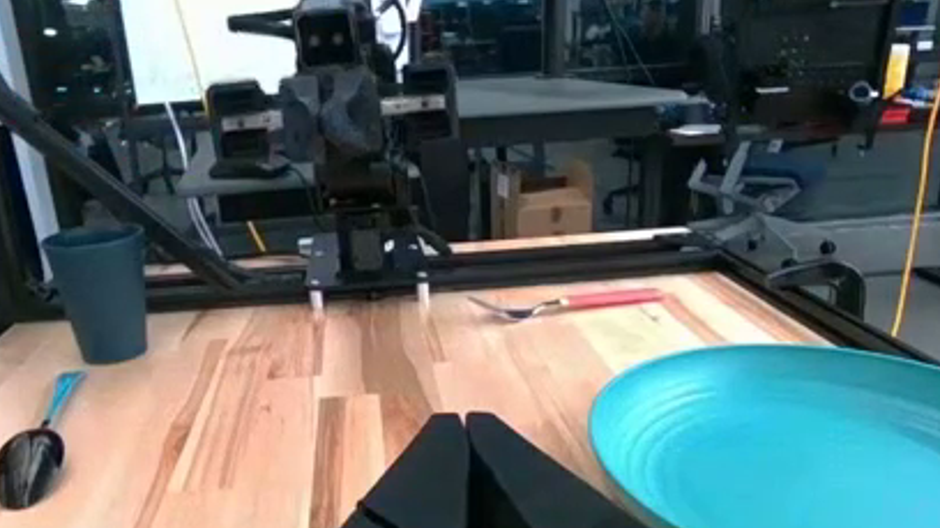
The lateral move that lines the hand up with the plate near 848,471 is 24.8 cm right.
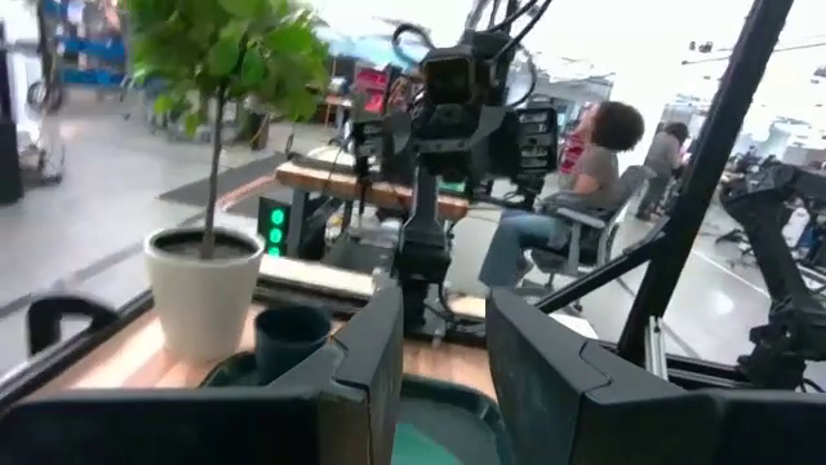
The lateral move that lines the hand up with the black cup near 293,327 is 14.8 cm left.
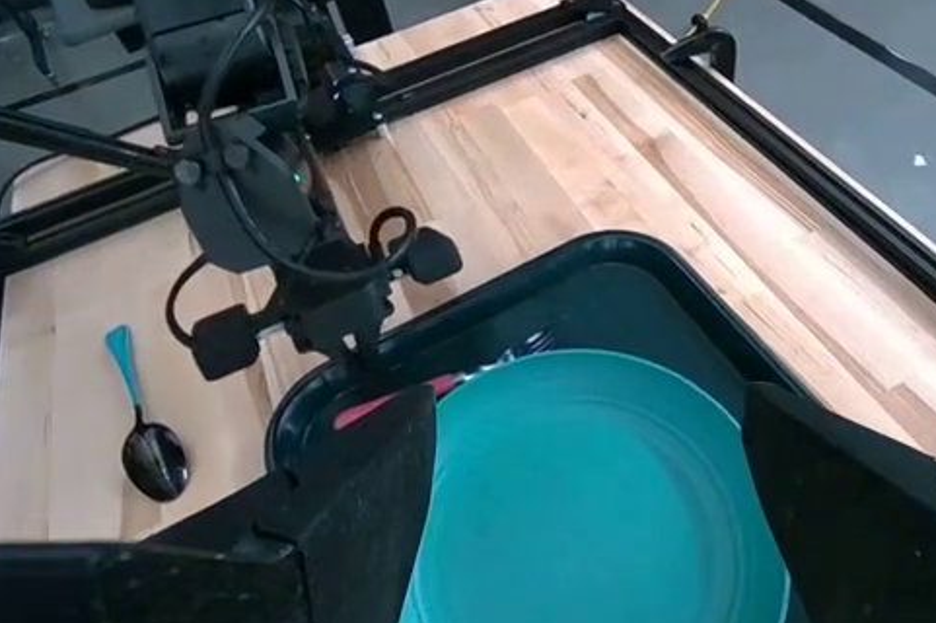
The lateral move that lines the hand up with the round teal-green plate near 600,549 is 2.8 cm right.
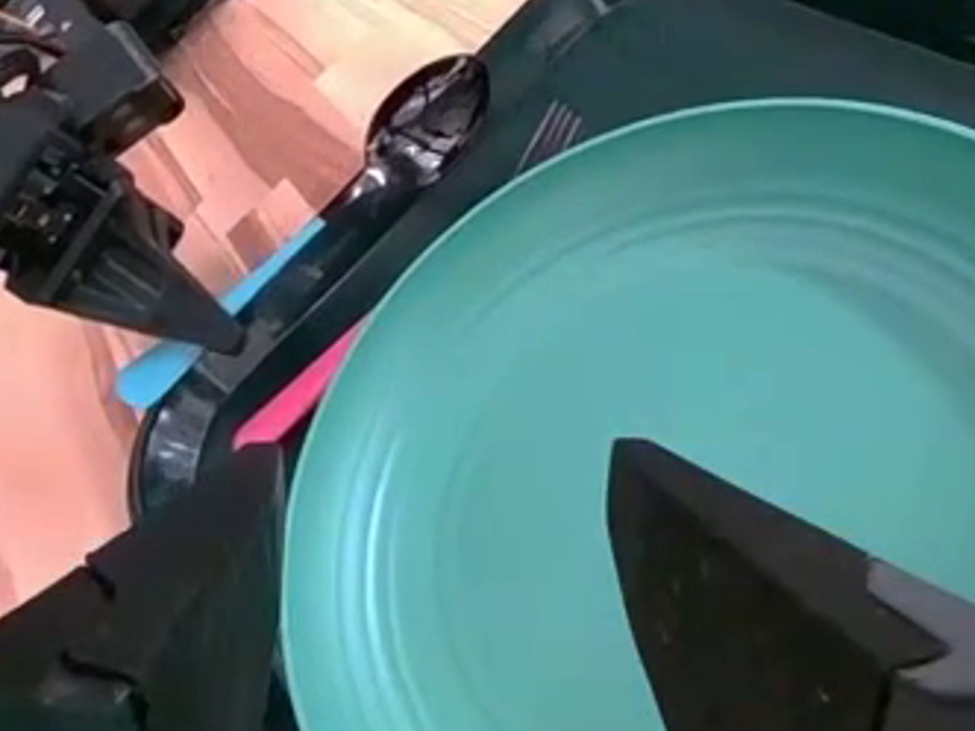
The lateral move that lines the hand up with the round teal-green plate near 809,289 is 12.4 cm right.
